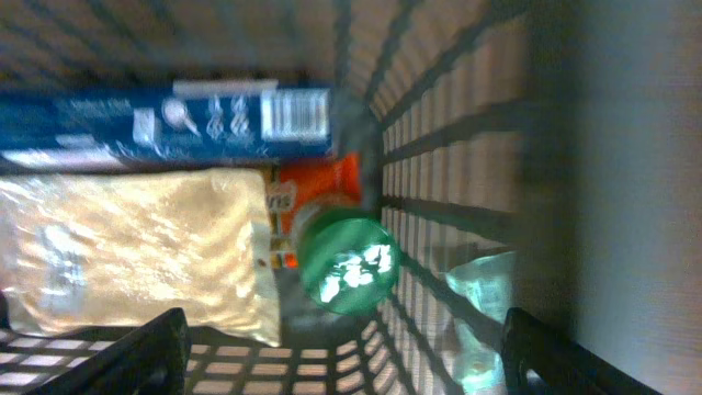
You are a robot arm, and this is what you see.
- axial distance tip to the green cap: 4.2 in
